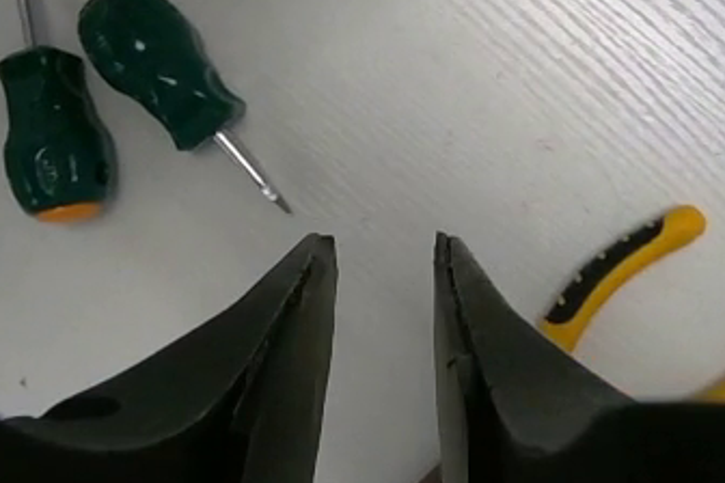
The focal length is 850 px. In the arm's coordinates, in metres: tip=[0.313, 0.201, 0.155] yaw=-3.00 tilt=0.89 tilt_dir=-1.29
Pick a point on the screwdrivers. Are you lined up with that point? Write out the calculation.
Screwdrivers: at (50, 139)
Going straight down, the gripper lands at: (468, 206)
Error right in the image ≈ -0.138 m
Error up in the image ≈ 0.022 m
Image right, in the arm's axes = (cos(yaw), sin(yaw)) = (cos(-3.00), sin(-3.00)) = (-0.990, -0.141)
Image up, in the arm's axes = (-sin(yaw), cos(yaw)) = (0.141, -0.990)
Move = error right × image right + error up × image up = -0.138 × (-0.990, -0.141) + 0.022 × (0.141, -0.990) = (0.140, -0.002) m
Goal = tip + move = (0.313, 0.201) + (0.140, -0.002) = (0.453, 0.199) m
Length of the move = √(0.140² + (-0.002)²) = 0.140 m
Lined up (within 0.02 m)? 0.140 ≥ 0.02, so no
